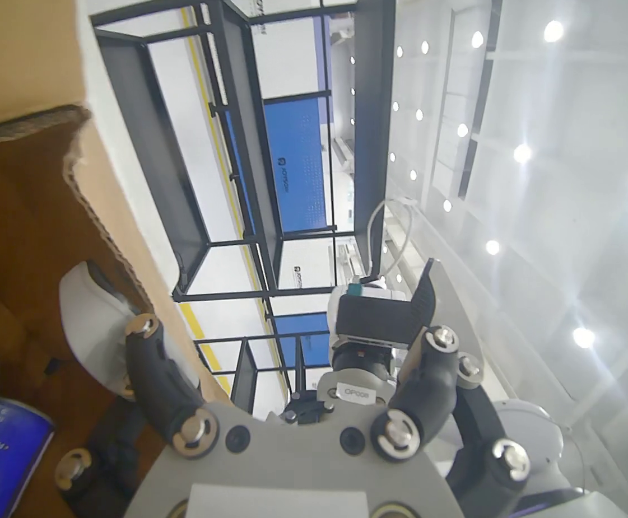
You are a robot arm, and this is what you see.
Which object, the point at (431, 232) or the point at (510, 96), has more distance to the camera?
the point at (431, 232)
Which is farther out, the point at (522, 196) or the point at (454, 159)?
the point at (454, 159)
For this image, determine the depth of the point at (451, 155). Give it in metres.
4.90 m
